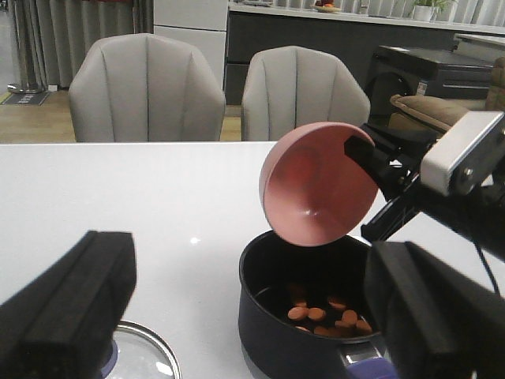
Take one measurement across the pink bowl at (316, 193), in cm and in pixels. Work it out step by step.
Real size ≈ 12.7 cm
Edges: (311, 123), (324, 244)
Size in pixels = √((324 − 311)² + (244 − 123)²) = 122 px
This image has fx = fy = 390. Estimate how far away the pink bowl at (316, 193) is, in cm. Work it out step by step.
Distance from the camera = focal length × real size / size in pixels = 390 × 12.7 / 122 = 40.6 cm
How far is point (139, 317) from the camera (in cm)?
44.0
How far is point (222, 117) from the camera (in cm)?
130.9
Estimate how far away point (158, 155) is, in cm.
83.0
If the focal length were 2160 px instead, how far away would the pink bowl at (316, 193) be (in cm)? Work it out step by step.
Distance from the camera = focal length × real size / size in pixels = 2160 × 12.7 / 122 = 224.9 cm
